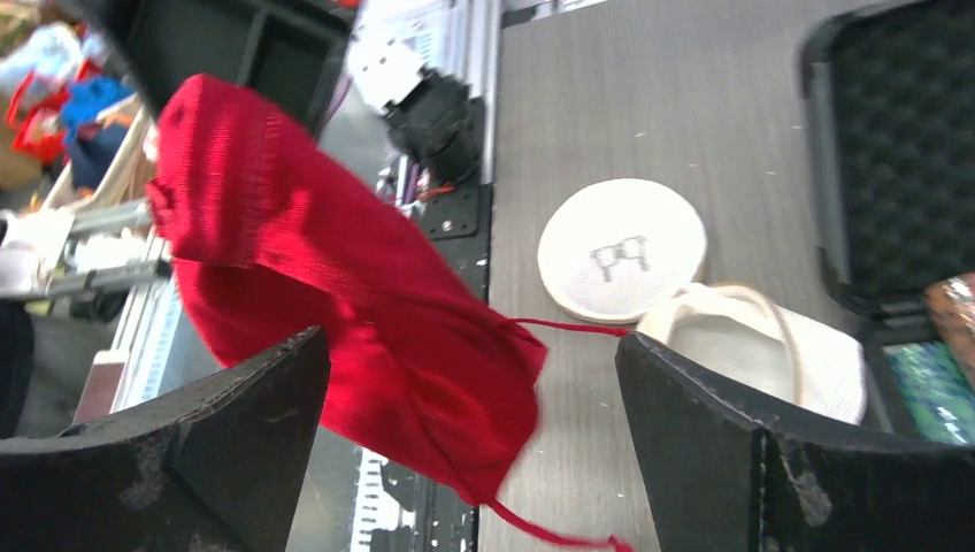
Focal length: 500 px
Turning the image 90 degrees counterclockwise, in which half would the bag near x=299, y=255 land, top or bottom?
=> Bottom
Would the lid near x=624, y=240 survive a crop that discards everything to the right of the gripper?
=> No
